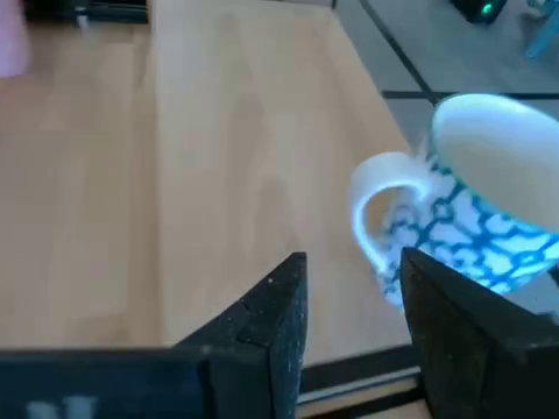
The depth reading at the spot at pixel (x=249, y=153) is 0.274 m.
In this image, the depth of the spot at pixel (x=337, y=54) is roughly 0.374 m.
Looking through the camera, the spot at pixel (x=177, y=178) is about 0.250 m away.
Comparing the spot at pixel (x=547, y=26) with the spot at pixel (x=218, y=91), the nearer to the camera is the spot at pixel (x=218, y=91).
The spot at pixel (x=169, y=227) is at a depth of 0.227 m.
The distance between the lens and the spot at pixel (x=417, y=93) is 2.028 m.
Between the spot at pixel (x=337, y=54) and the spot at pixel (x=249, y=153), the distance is 0.172 m.
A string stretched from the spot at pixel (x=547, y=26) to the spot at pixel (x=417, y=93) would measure 1.375 m.
